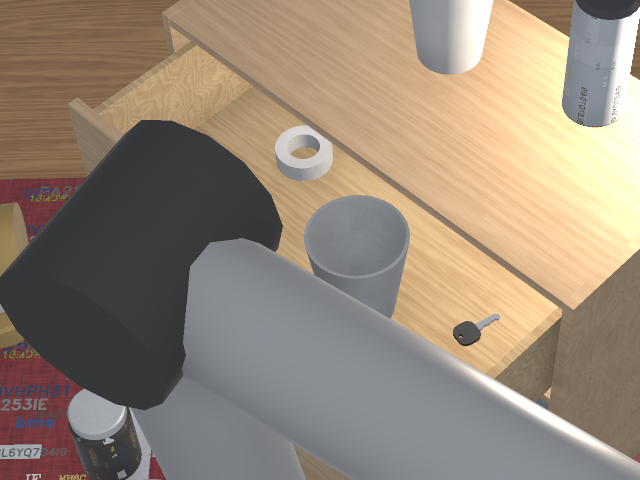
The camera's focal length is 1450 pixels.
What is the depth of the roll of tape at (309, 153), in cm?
139.9
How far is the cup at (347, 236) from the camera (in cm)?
125.8
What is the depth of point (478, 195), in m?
1.205
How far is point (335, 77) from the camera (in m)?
1.297
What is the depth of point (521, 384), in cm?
119.3
